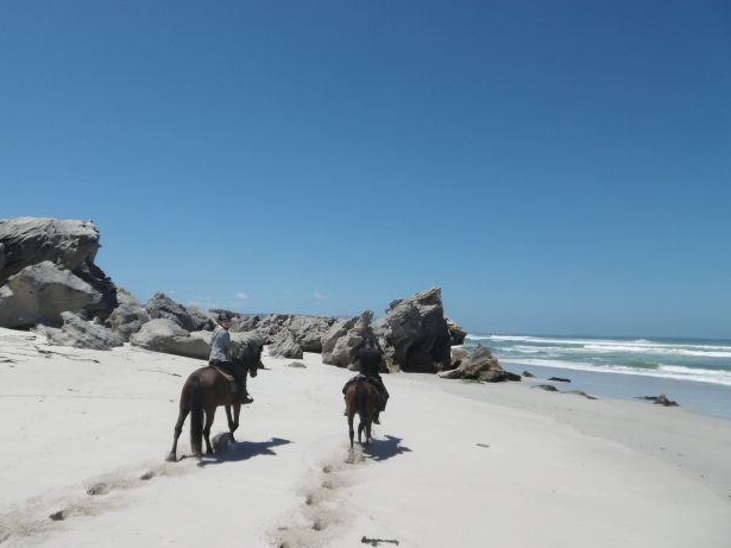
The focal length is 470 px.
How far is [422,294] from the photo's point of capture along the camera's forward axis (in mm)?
26729

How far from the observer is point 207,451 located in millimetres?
6861

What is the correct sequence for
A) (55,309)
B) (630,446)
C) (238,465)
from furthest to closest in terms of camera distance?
(55,309)
(630,446)
(238,465)

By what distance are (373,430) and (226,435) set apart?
3500mm

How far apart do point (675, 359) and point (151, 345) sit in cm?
4346

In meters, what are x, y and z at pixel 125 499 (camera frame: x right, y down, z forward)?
(-2.60, 2.45, 4.97)

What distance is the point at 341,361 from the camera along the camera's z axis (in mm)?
23306

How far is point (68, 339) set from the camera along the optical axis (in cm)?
1384

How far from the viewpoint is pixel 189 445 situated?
7.31 meters

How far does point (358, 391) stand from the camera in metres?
8.09

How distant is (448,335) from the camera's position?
2727 cm

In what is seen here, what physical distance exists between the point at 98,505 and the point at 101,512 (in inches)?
7.7

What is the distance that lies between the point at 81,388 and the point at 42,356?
2543mm

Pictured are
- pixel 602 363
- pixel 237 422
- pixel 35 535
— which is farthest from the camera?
pixel 602 363

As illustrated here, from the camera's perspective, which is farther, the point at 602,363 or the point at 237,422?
the point at 602,363

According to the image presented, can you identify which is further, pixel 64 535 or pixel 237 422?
pixel 237 422

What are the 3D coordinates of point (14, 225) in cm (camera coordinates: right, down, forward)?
(-1540, -212, 2028)

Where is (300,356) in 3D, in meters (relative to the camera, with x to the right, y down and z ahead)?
(-3.42, 4.30, 24.47)

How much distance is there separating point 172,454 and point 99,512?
5.87ft

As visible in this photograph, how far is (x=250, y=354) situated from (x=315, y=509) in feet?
12.4

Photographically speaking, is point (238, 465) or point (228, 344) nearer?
point (238, 465)

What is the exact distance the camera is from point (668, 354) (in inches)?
1904

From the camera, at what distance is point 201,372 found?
6876 millimetres
